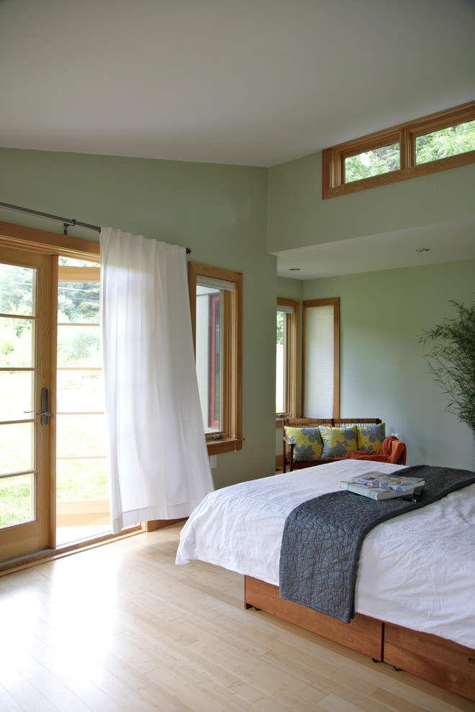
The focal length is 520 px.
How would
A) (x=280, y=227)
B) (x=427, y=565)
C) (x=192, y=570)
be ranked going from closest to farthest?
(x=427, y=565) → (x=192, y=570) → (x=280, y=227)

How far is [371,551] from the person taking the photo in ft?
7.25

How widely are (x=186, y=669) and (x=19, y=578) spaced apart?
1.48 meters

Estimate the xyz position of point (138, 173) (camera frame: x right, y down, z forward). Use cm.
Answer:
(-77, -141, 405)

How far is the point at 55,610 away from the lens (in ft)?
9.22

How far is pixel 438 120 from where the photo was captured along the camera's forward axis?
13.4 ft

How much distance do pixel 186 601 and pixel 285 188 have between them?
370 cm

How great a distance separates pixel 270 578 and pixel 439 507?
913 millimetres

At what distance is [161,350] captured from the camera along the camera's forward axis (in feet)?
12.8

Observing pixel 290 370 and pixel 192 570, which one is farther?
pixel 290 370

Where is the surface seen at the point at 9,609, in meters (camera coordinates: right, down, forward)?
(-1.23, 1.37, 2.83)

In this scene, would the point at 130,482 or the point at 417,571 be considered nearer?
the point at 417,571

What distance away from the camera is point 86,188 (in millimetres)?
3707

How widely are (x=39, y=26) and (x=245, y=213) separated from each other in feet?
9.51

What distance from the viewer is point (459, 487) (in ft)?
9.93

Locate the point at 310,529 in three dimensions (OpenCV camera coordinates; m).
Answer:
(0.33, 0.79, 2.39)

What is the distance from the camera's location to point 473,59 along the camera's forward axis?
3.12 m

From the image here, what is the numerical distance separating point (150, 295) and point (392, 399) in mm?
3193

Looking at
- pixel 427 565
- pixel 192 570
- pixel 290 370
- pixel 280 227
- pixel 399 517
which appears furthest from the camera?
pixel 290 370

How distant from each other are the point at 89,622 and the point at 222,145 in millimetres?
3419

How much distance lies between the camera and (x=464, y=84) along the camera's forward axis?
3498mm

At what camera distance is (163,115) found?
10.8 feet

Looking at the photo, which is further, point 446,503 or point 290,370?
point 290,370
